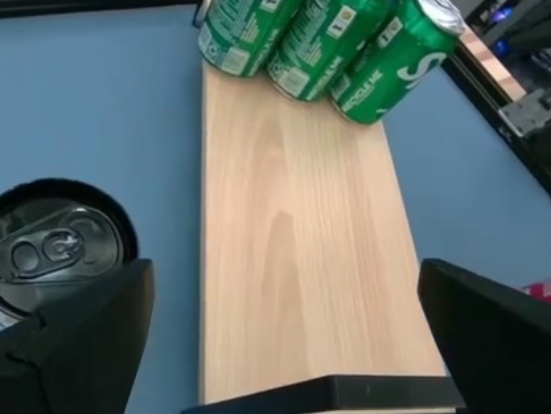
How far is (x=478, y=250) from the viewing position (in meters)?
0.508

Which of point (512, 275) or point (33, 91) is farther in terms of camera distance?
point (512, 275)

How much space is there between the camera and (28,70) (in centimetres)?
33.1

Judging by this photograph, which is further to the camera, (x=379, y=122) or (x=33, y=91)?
(x=379, y=122)

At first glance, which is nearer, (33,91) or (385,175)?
(33,91)

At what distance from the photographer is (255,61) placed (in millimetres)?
364

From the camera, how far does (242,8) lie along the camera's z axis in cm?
32.8

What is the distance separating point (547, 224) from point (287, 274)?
472mm

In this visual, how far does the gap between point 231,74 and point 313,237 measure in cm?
15.9

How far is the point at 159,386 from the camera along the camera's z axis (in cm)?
27.0

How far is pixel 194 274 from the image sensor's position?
0.322 meters

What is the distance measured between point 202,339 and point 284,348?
0.055m

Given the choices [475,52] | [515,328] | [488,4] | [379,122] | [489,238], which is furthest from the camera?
[488,4]

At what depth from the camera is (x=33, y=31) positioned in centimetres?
35.3

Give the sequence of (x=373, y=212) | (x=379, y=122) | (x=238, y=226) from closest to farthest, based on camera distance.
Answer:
(x=238, y=226) → (x=373, y=212) → (x=379, y=122)

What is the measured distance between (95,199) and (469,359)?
0.130m

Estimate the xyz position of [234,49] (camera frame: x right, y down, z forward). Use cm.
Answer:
(-3.5, -13.1, 35.4)

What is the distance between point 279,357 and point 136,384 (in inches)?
3.60

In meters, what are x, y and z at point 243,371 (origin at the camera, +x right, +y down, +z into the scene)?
(-0.020, 0.099, 0.258)

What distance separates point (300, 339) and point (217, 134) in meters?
0.168

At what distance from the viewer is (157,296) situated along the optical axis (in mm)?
298

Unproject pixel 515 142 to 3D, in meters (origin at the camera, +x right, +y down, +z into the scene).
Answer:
(0.354, -0.096, 0.651)

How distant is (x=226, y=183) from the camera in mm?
321
